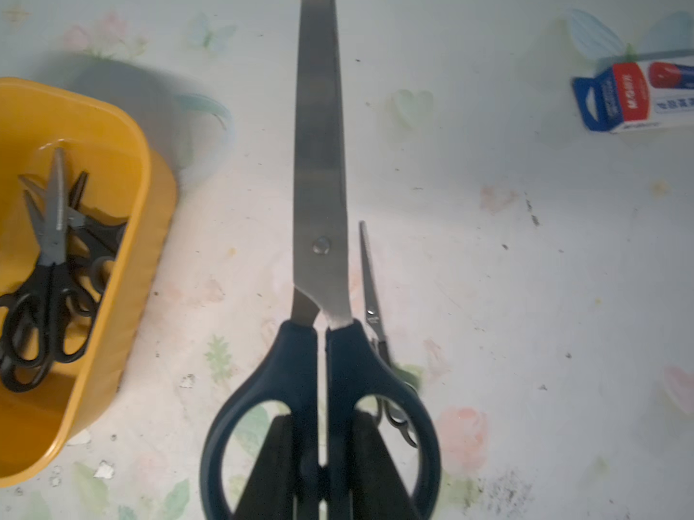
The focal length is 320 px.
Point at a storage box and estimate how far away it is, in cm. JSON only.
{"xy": [693, 90], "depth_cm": 26.4}
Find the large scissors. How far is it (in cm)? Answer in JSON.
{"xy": [359, 376], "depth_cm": 8.5}
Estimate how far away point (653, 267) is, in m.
0.264
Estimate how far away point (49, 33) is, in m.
0.321
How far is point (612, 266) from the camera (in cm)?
26.5
